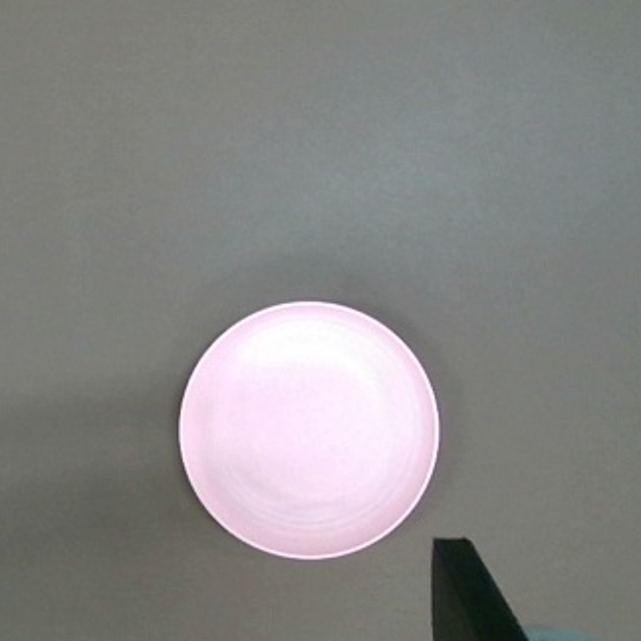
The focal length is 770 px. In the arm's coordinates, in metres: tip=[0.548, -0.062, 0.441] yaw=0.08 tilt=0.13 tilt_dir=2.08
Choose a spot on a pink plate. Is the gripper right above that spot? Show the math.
Pink plate: pixel (308, 427)
Going straight down, the gripper lands at: (268, 351)
Gap right in the picture ≈ 0.030 m
Gap up in the picture ≈ -0.061 m
Picture right, in the arm's axes = (cos(yaw), sin(yaw)) = (cos(0.08), sin(0.08)) = (0.997, 0.080)
Picture up, in the arm's axes = (-sin(yaw), cos(yaw)) = (-0.080, 0.997)
Move = gap right * picture right + gap up * picture up = 0.030 * (0.997, 0.080) + (-0.061) * (-0.080, 0.997) = (0.035, -0.058) m
Target = tip + move = (0.548, -0.062) + (0.035, -0.058) = (0.583, -0.120) m
Length of the move = sqrt(0.035^2 + (-0.058)^2) = 0.068 m
Lined up (within 0.02 m)? 0.068 >= 0.02, so no
